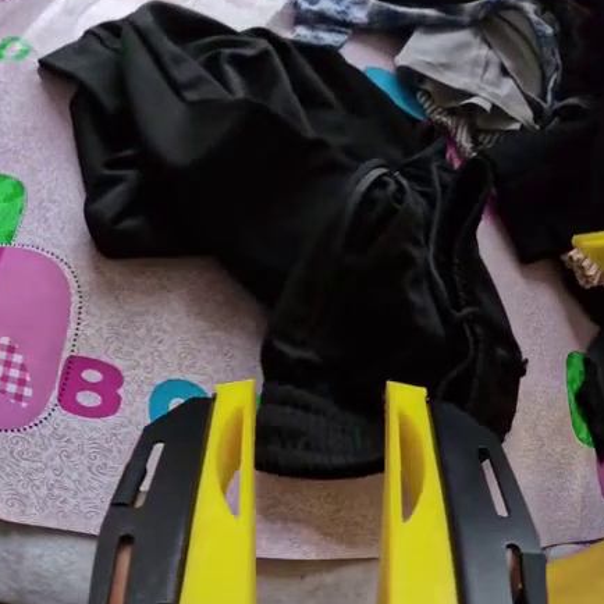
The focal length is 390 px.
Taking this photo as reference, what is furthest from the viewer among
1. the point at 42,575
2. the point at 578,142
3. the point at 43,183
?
the point at 578,142

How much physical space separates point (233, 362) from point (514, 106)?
503mm

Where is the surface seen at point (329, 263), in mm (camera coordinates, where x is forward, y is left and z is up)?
(253, -17, 25)

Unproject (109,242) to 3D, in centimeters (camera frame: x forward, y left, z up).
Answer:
(26.4, 13.7, 4.7)

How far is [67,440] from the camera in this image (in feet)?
0.726

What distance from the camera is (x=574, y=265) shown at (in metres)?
0.460

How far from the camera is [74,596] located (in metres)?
0.187

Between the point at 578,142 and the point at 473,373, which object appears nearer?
the point at 473,373

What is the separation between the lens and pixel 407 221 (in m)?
0.258

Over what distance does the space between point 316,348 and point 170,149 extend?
17.4cm

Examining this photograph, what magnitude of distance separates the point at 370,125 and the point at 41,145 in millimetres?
326

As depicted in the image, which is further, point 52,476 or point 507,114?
point 507,114

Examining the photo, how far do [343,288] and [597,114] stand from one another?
506 mm

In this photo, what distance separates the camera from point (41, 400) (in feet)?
0.731

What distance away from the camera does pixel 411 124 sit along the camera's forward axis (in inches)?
17.73

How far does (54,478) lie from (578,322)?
2.091 ft

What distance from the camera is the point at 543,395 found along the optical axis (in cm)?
40.1

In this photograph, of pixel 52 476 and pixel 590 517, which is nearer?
pixel 52 476

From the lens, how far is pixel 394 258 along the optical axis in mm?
253

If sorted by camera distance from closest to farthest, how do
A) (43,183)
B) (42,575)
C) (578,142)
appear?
(42,575) < (43,183) < (578,142)

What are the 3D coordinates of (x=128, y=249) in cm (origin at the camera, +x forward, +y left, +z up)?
(27.3, 12.5, 4.2)

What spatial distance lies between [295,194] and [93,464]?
232 millimetres

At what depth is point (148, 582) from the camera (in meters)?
0.057
